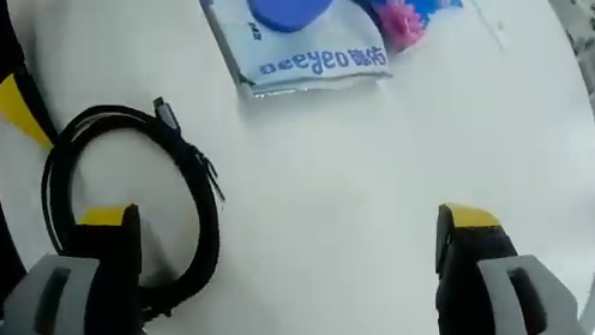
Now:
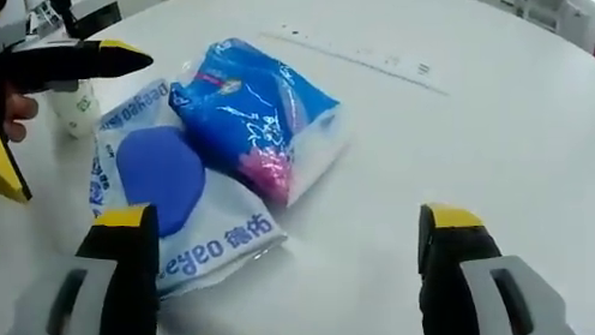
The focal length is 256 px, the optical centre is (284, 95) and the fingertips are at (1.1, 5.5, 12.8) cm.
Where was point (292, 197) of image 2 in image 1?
[409, 49]
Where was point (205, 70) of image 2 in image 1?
out of view
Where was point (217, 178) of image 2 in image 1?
[346, 2]
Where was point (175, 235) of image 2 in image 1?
[294, 35]
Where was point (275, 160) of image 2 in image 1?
[411, 16]
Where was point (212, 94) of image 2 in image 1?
out of view
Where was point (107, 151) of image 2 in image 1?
out of view
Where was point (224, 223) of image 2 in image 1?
[349, 42]
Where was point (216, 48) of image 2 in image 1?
out of view
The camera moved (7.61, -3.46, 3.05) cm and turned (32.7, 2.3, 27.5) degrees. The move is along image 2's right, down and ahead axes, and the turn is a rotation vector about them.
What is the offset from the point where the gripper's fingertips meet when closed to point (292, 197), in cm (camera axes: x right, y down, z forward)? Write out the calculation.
Match in image 1: (409, 49)
Lens distortion: too large to triangulate
Estimated depth ≈ 14.2 cm
Right of the camera ≈ 0.4 cm
Down from the camera ≈ 6.0 cm
Offset = (right, down, depth) - fingertips = (0.4, 6.0, 14.2) - (1.1, 5.5, 12.8) = (-0.7, 0.5, 1.4) cm
If I closed now, would that point be between the fingertips? maybe
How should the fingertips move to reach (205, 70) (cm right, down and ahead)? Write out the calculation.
Match in image 1: out of view, so can't triangulate
Estimated depth ≈ 20.7 cm
Right of the camera ≈ -6.7 cm
Down from the camera ≈ -2.1 cm
Offset = (right, down, depth) - fingertips = (-6.7, -2.1, 20.7) - (1.1, 5.5, 12.8) = (-7.8, -7.6, 7.9) cm
If I closed now, would that point be between the fingertips? no
